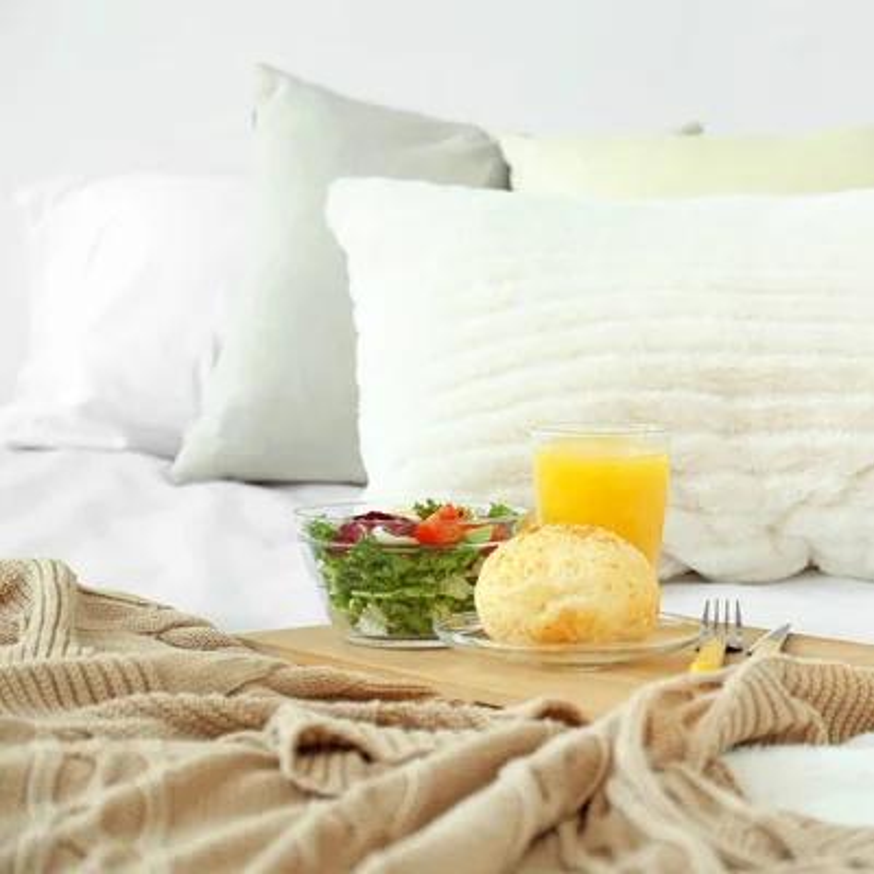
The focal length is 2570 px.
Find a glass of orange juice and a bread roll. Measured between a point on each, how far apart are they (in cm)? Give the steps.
Glass of orange juice: at (604, 479), depth ≈ 160.2 cm
Bread roll: at (567, 588), depth ≈ 140.1 cm
Difference in the image plane ≈ 5.9 cm
Depth difference = 160.2 - 140.1 = 20.1 cm
Total distance = √(difference in the image plane² + depth difference²) = √(5.9² + 20.1²) = 20.9 cm
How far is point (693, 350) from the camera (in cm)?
170.8
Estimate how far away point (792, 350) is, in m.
1.705
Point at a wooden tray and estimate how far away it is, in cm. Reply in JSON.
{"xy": [573, 684], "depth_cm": 137.7}
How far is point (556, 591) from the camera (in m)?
1.401
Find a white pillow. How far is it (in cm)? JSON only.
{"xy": [774, 365], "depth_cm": 170.1}
